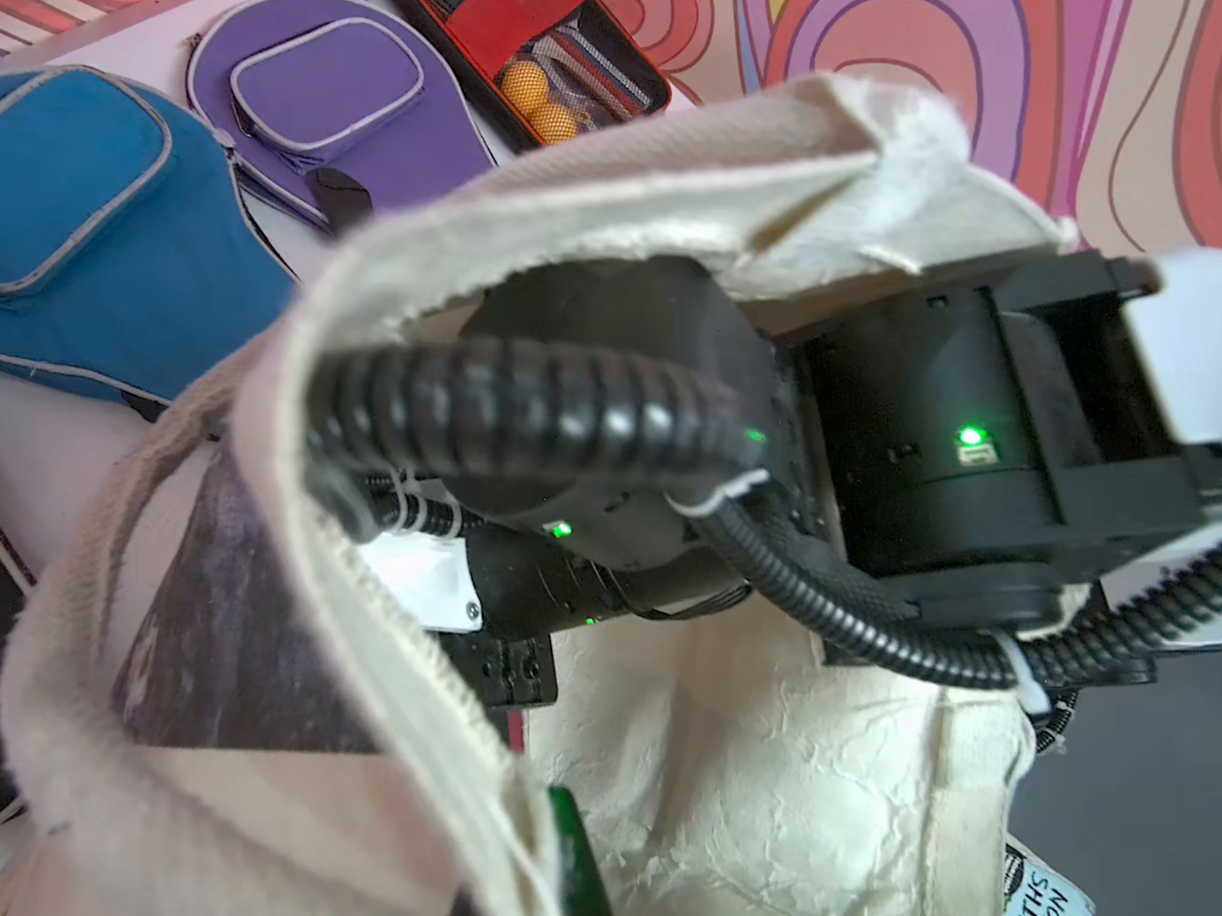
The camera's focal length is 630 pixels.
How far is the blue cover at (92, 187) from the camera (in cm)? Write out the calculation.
True size ≈ 18.2 cm
Opposite edges: (24, 377), (131, 83)
Size in the image = sqrt((131 - 24)^2 + (377 - 83)^2) = 313 px
Distance from the camera = focal length * true size / size in the image = 630 * 18.2 / 313 = 36.6 cm
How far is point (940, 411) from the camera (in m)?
0.135
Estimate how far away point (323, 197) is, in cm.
44.3
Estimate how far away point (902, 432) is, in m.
0.138
